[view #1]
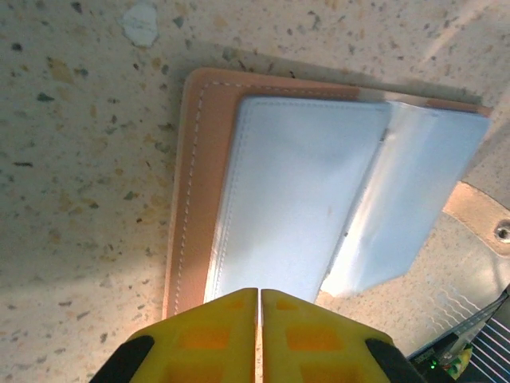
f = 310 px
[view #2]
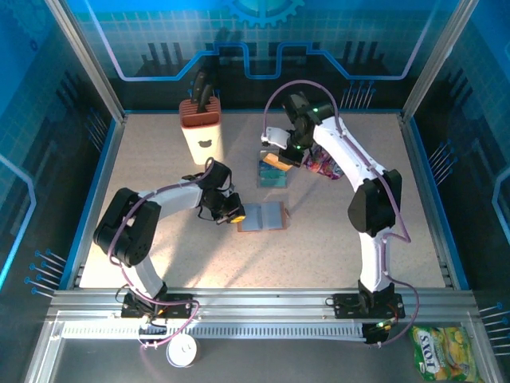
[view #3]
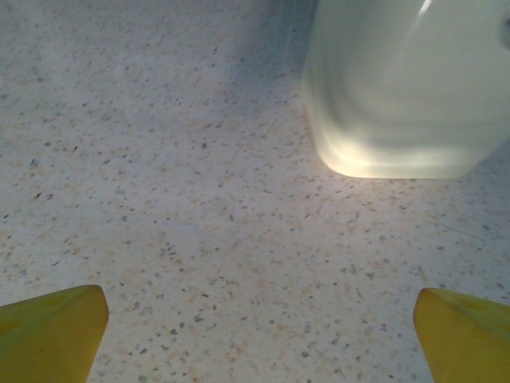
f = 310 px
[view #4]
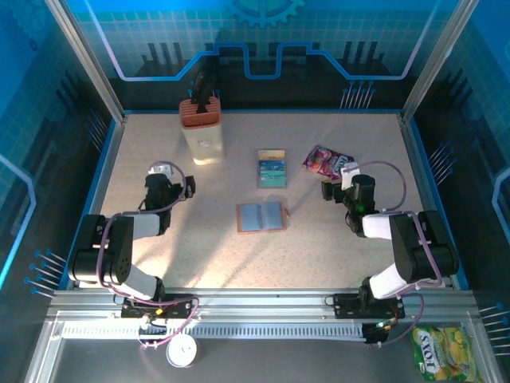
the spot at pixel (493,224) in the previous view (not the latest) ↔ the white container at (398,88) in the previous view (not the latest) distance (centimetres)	12.1
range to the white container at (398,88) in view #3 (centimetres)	14.9
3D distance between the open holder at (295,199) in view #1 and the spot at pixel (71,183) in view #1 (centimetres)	6.4
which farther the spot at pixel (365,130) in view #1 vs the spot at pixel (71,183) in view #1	spot at pixel (365,130) in view #1
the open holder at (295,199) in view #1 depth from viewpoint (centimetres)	10.3
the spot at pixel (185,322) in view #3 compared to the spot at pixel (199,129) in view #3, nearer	spot at pixel (185,322) in view #3
